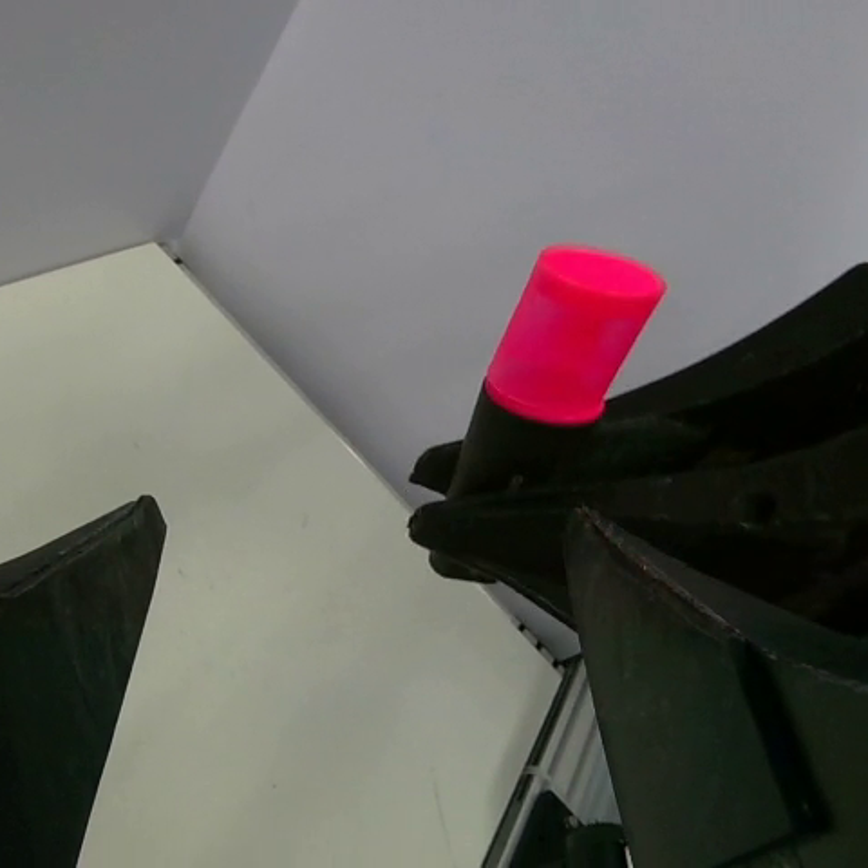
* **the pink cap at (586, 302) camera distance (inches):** 5.1
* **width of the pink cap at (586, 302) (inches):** 0.9
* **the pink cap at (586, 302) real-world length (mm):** 36
